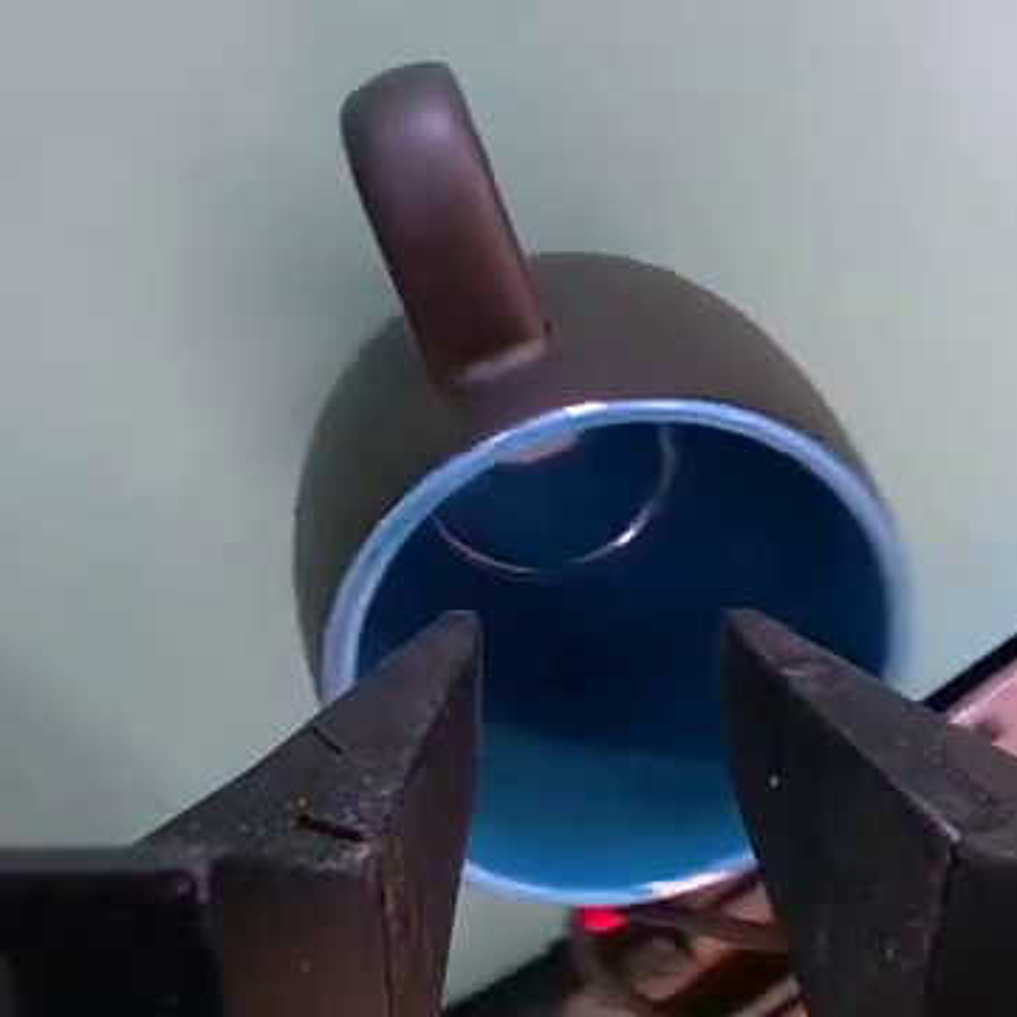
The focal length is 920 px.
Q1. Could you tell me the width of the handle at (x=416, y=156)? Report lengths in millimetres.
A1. 17 millimetres

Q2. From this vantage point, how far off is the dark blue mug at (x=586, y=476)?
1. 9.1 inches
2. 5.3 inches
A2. 1.

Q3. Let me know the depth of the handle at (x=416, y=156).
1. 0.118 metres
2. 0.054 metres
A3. 1.

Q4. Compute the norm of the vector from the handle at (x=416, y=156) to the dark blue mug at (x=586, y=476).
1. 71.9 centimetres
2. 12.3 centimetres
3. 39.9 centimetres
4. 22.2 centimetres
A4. 2.

